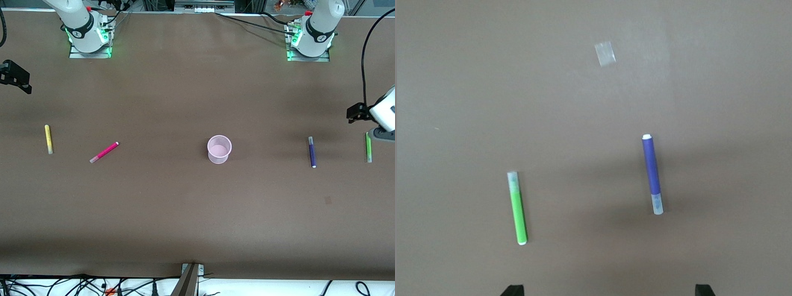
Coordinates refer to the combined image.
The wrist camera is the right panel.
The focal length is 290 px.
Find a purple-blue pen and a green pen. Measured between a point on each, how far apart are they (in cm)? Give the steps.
Purple-blue pen: at (651, 172), depth ~ 46.2 cm
Green pen: at (517, 208), depth ~ 49.7 cm
Difference across the image ~ 23.5 cm
Depth difference = 49.7 - 46.2 = 3.5 cm
Total distance = sqrt(difference across the image**2 + depth difference**2) = sqrt(23.5**2 + 3.5**2) = 23.8 cm
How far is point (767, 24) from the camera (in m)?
0.40
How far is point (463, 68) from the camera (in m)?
0.45
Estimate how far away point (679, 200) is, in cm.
47.9
